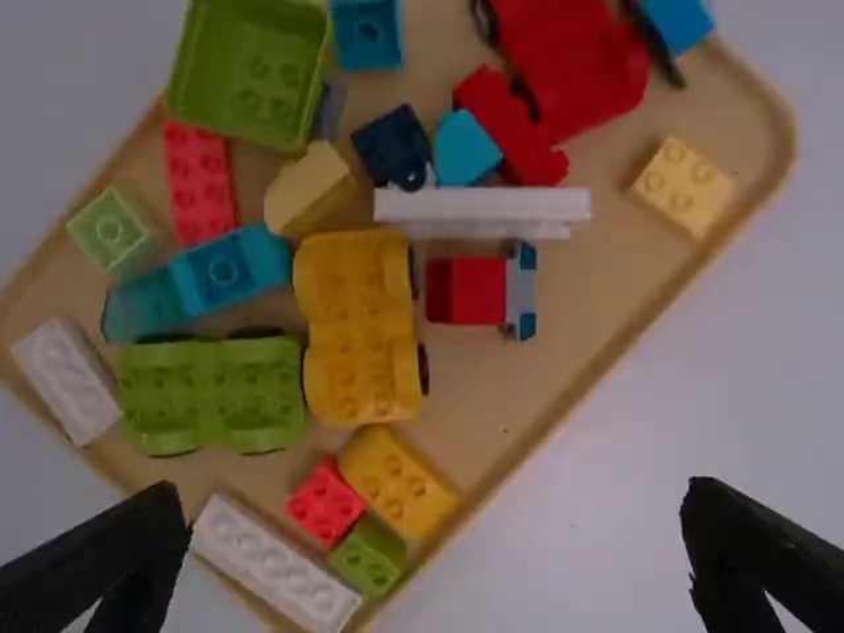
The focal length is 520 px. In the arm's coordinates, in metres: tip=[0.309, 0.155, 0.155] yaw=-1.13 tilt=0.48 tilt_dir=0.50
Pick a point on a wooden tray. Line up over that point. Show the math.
Wooden tray: at (503, 394)
Where the gripper would land: (446, 392)
Gap right in the picture ~ 0.030 m
Gap up in the picture ~ -0.002 m
Picture right, in the arm's axes = (cos(yaw), sin(yaw)) = (cos(-1.13), sin(-1.13)) = (0.427, -0.904)
Picture up, in the arm's axes = (-sin(yaw), cos(yaw)) = (0.904, 0.427)
Move = gap right * picture right + gap up * picture up = 0.030 * (0.427, -0.904) + (-0.002) * (0.904, 0.427) = (0.011, -0.028) m
Target = tip + move = (0.309, 0.155) + (0.011, -0.028) = (0.320, 0.127) m
Distance to move = sqrt(0.011**2 + (-0.028)**2) = 0.030 m
Already lined up (within 0.02 m)? 0.030 >= 0.02, so no
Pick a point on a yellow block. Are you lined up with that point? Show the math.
Yellow block: at (409, 495)
Where the gripper would land: (446, 392)
Gap right in the picture ~ -0.019 m
Gap up in the picture ~ -0.051 m
Picture right, in the arm's axes = (cos(yaw), sin(yaw)) = (cos(-1.13), sin(-1.13)) = (0.427, -0.904)
Picture up, in the arm's axes = (-sin(yaw), cos(yaw)) = (0.904, 0.427)
Move = gap right * picture right + gap up * picture up = -0.019 * (0.427, -0.904) + (-0.051) * (0.904, 0.427) = (-0.054, -0.005) m
Target = tip + move = (0.309, 0.155) + (-0.054, -0.005) = (0.255, 0.150) m
Distance to move = sqrt((-0.054)**2 + (-0.005)**2) = 0.054 m
Lined up (within 0.02 m)? 0.054 >= 0.02, so no
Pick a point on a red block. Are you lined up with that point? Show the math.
Red block: at (198, 157)
Where the gripper would land: (446, 392)
Gap right in the picture ~ -0.127 m
Gap up in the picture ~ 0.123 m
Picture right, in the arm's axes = (cos(yaw), sin(yaw)) = (cos(-1.13), sin(-1.13)) = (0.427, -0.904)
Picture up, in the arm's axes = (-sin(yaw), cos(yaw)) = (0.904, 0.427)
Move = gap right * picture right + gap up * picture up = -0.127 * (0.427, -0.904) + 0.123 * (0.904, 0.427) = (0.057, 0.167) m
Target = tip + move = (0.309, 0.155) + (0.057, 0.167) = (0.366, 0.322) m
Distance to move = sqrt(0.057**2 + 0.167**2) = 0.176 m
Lined up (within 0.02 m)? 0.176 >= 0.02, so no
